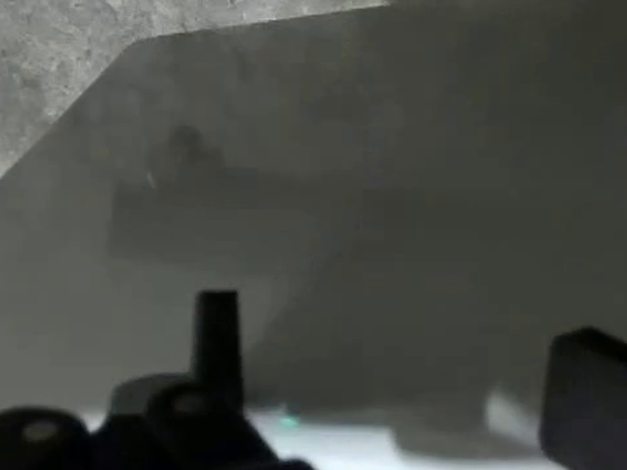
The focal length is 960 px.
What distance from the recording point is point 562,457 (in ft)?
0.52

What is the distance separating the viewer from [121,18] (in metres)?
0.95

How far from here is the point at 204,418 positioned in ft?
0.39

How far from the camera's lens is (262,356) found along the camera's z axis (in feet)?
0.63

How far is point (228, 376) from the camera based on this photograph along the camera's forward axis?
0.13 m

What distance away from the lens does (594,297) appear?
196 mm

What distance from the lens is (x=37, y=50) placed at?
95.9cm

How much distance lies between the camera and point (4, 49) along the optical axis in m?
0.96

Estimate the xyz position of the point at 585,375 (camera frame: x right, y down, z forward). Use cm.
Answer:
(4.1, 2.1, 15.1)

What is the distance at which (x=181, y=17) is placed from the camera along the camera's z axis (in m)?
0.95
